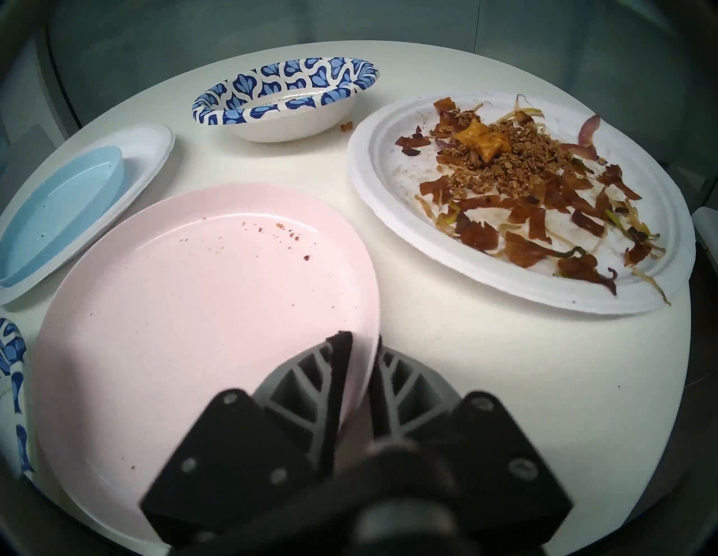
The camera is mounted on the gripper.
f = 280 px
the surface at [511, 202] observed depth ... 16.9 cm.
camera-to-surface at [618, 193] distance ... 17.3 cm.
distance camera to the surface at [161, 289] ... 15.1 cm.
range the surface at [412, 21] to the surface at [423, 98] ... 57.1 cm.
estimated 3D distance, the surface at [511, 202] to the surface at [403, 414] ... 15.3 cm.
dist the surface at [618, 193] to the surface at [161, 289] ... 32.5 cm.
